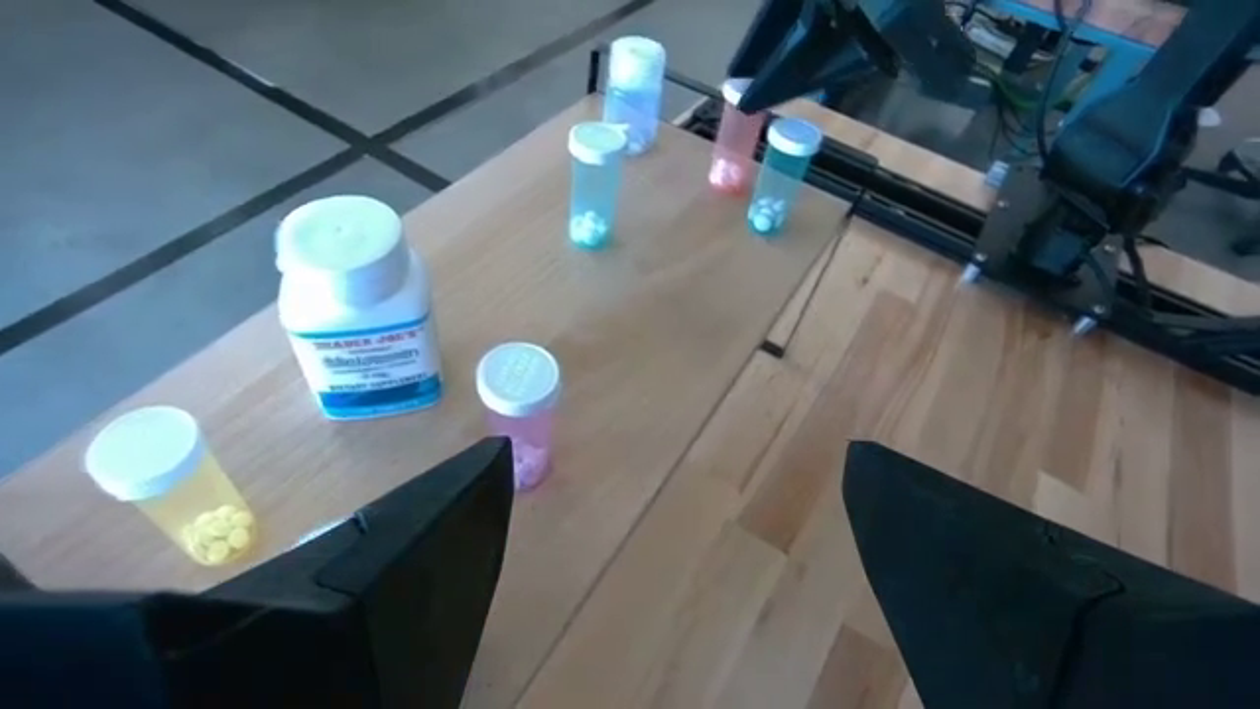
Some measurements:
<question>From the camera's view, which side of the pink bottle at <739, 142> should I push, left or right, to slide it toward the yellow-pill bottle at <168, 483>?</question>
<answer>right</answer>
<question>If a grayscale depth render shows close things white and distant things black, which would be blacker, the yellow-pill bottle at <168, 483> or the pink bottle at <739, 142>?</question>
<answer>the pink bottle</answer>
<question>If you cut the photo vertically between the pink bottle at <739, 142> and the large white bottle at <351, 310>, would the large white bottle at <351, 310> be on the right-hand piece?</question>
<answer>no</answer>
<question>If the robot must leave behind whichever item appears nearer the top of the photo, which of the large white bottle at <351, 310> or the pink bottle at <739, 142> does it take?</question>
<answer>the large white bottle</answer>
